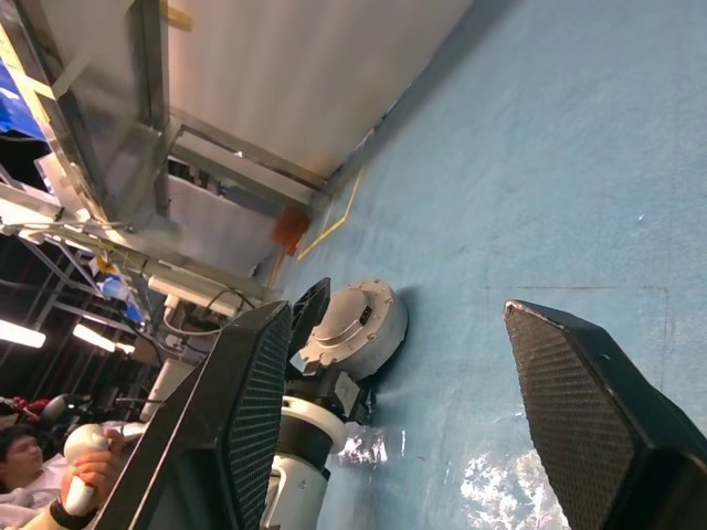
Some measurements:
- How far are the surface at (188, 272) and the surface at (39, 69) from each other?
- 519 millimeters.
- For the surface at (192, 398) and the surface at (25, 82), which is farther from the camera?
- The surface at (25, 82).
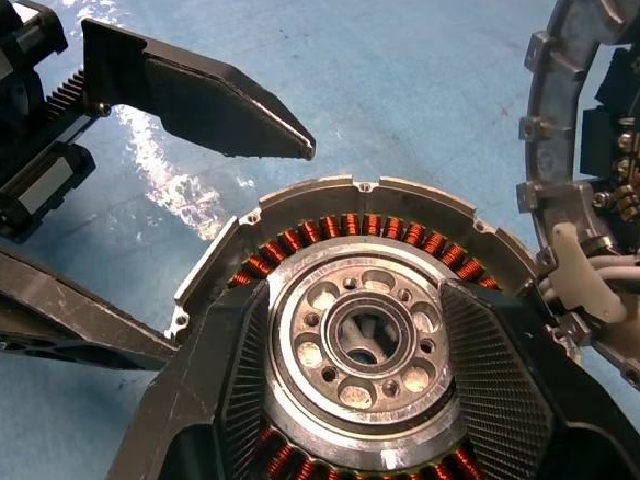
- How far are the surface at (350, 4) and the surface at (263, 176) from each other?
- 142 millimeters.
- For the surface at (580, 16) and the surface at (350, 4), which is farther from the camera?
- The surface at (350, 4).
